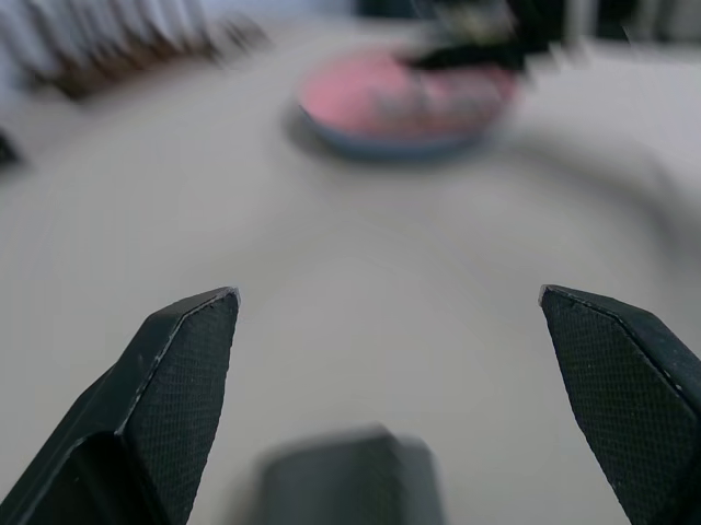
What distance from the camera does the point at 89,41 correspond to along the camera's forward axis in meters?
0.57

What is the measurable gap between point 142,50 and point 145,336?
2.256ft

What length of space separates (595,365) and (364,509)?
3.42 inches

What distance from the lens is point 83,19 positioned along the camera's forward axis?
1.864 feet

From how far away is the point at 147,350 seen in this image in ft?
0.22

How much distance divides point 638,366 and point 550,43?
0.29 meters

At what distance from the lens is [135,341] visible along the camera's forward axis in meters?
0.07

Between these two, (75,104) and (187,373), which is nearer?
(187,373)

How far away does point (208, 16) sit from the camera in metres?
0.73

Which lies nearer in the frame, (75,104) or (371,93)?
(371,93)

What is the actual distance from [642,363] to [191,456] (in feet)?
0.24

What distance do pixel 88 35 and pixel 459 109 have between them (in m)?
0.51

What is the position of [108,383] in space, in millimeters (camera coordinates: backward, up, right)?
(-62, -17, -35)

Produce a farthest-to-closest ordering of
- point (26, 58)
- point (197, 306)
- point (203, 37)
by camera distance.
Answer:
1. point (203, 37)
2. point (26, 58)
3. point (197, 306)

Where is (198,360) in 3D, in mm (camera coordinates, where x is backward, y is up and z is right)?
(-78, -17, -27)

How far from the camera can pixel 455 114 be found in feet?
1.27

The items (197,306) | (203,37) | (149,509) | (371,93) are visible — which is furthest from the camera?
(203,37)

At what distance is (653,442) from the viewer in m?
0.06

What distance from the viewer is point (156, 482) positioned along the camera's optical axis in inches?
2.41

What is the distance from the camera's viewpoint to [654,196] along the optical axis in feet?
0.99

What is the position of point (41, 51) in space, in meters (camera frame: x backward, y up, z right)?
(-0.541, 0.272, -0.393)

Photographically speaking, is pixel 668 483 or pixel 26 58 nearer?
pixel 668 483
